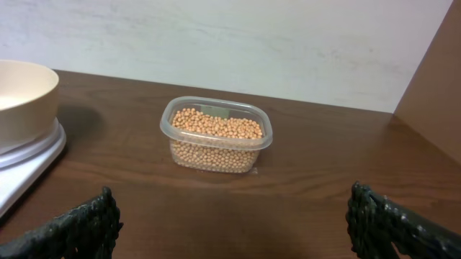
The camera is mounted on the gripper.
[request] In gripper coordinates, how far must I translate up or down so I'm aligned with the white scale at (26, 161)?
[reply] 0.081 metres down
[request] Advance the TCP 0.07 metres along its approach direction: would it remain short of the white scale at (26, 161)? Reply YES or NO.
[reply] YES
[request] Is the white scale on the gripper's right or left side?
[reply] Left
